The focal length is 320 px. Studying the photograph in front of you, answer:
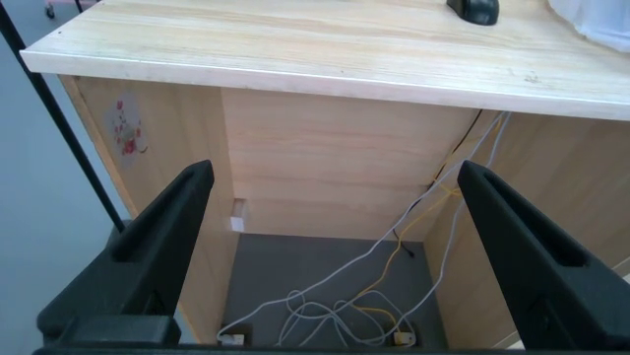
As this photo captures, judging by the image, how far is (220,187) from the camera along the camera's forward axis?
0.91 meters

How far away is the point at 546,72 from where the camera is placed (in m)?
0.34

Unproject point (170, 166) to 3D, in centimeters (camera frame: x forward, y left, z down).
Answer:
(54.1, 23.5, -2.9)

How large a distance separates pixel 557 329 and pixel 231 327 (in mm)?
1092

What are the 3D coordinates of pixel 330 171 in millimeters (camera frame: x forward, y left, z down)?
(1021, -55, -40)

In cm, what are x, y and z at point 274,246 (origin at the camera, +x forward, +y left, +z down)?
(121.6, 14.3, 23.1)

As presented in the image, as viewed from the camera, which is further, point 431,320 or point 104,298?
point 431,320

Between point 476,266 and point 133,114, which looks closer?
point 133,114

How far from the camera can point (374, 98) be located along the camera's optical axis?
0.30 metres

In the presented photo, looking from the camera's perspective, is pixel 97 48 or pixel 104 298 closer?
pixel 104 298

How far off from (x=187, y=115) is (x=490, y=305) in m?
0.88

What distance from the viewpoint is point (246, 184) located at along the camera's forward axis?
3.483 feet

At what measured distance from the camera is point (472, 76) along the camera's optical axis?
1.032 feet

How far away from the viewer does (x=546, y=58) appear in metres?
0.36

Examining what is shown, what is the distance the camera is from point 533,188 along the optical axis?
2.432ft

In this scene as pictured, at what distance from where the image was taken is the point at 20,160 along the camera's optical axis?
1266 mm

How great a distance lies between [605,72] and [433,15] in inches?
7.84

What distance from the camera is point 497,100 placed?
12.06 inches

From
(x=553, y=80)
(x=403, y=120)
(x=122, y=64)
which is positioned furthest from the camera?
(x=403, y=120)

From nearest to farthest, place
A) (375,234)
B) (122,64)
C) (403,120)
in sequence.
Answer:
1. (122,64)
2. (403,120)
3. (375,234)

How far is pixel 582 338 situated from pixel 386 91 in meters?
0.26

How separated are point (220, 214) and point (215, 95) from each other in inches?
13.24

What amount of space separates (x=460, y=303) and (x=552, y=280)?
1.07 meters
